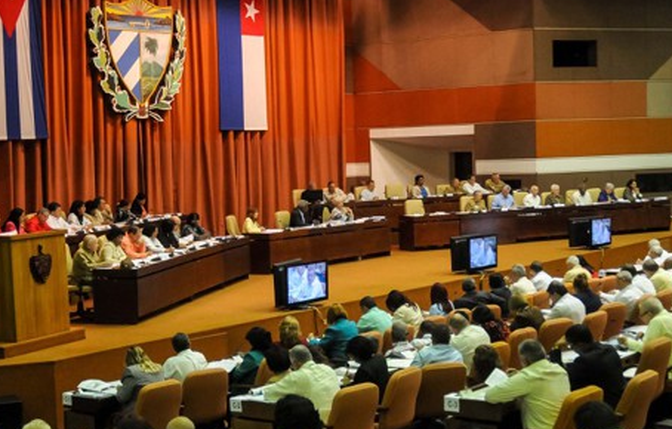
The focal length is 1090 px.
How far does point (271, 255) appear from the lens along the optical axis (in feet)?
50.5

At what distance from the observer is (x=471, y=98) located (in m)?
21.6

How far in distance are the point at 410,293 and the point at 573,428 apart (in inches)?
285

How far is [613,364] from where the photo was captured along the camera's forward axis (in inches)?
268

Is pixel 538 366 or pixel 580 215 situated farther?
pixel 580 215

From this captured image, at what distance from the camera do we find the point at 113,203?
55.5 ft

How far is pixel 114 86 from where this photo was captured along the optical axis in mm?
16745

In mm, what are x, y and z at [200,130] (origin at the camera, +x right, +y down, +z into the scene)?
(-2289, -1415, 18552)

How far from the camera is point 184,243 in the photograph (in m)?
13.7

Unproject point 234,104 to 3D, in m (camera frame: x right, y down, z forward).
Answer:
(-1.76, -1.92, 19.05)

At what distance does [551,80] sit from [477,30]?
1786 millimetres

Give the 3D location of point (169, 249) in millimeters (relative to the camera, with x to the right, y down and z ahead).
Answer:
(-2003, 418, 13225)

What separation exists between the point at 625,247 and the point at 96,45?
29.0 feet

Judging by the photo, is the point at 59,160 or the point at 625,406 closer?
the point at 625,406

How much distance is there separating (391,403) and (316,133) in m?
14.3

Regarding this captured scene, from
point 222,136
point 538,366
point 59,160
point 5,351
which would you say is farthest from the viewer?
point 222,136

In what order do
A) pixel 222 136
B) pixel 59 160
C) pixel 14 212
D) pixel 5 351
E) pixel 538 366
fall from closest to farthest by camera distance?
pixel 538 366, pixel 5 351, pixel 14 212, pixel 59 160, pixel 222 136

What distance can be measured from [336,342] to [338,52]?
13316 mm

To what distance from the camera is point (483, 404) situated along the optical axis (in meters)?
6.50

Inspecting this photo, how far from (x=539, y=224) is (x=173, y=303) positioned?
321 inches

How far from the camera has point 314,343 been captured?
9027 mm

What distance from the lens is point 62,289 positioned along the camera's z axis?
10.2m
